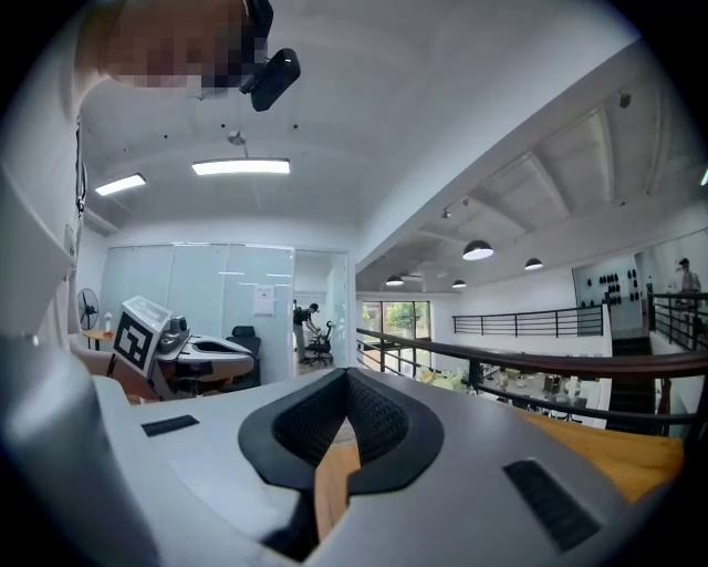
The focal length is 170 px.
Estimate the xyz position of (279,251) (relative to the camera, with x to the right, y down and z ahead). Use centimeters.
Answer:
(-122.6, -51.9, 259.2)

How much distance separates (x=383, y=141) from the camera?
1.896 metres

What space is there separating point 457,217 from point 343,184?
2.956m

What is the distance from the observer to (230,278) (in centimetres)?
225.8

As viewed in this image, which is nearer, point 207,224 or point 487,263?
point 207,224

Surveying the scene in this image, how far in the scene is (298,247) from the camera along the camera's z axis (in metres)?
2.688

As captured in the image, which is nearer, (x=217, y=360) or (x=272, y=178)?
(x=217, y=360)

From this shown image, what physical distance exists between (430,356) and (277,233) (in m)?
8.036

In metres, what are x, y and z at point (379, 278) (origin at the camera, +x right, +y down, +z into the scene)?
(0.946, -0.183, 6.033)

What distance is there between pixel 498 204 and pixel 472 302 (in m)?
4.825

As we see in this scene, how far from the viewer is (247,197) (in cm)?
255.3

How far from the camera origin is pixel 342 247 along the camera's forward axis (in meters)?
2.939

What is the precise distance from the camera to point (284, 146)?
1.950m

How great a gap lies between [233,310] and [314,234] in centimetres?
180.9

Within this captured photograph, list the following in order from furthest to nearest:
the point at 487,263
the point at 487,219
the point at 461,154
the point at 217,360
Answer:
the point at 487,263
the point at 487,219
the point at 461,154
the point at 217,360

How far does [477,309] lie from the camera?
20.754ft

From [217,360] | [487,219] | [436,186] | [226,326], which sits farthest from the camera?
[487,219]

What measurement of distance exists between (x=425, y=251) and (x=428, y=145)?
16.433 feet

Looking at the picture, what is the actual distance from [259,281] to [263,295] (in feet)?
0.728

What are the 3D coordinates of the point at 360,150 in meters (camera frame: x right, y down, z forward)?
(0.091, -1.990, 2.108)

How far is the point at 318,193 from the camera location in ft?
9.897

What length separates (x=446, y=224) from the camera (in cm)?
405.8

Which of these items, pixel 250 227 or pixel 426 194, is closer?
pixel 426 194
